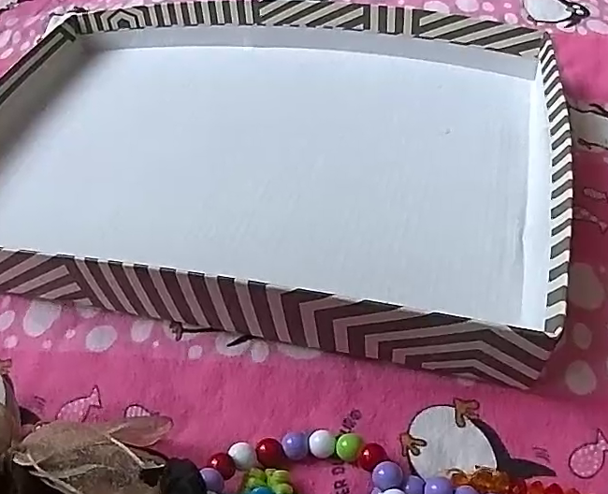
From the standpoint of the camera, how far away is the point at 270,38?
36.9 cm

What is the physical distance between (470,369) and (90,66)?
1.122 ft

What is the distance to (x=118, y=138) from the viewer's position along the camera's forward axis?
0.321 meters

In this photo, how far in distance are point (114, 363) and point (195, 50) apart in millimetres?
246

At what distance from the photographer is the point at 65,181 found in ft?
0.987

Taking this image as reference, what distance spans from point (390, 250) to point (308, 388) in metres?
0.074

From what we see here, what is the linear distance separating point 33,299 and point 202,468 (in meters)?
0.129

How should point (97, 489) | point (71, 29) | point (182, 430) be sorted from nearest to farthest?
point (97, 489) < point (182, 430) < point (71, 29)

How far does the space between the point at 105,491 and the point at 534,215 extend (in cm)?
21.0

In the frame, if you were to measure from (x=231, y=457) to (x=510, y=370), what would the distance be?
3.93 inches

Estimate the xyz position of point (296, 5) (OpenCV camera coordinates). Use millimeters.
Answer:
(-6, -156, 347)

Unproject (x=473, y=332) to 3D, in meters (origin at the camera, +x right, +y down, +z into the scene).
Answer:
(0.054, 0.026, 0.176)

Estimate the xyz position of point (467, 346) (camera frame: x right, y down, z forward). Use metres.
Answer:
(0.054, 0.032, 0.183)

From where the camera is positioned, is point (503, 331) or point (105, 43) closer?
point (503, 331)

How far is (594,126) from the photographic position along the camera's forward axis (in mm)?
304

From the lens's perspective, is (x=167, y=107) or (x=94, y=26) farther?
(x=94, y=26)

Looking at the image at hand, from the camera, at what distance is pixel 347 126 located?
30.6 cm

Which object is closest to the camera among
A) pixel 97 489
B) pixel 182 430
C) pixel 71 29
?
pixel 97 489

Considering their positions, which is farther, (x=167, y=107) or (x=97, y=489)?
(x=167, y=107)

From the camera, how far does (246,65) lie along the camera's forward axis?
1.182ft

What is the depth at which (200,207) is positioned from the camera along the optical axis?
0.272 m

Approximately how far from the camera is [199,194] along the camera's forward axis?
27.9 cm

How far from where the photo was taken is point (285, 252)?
0.816 feet
